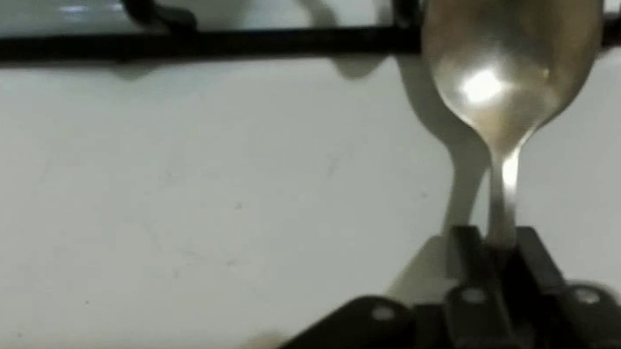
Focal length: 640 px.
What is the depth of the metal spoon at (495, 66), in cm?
14.6
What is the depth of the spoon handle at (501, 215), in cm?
16.0
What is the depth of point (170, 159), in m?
0.175
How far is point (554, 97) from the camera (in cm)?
14.9
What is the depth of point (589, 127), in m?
0.167
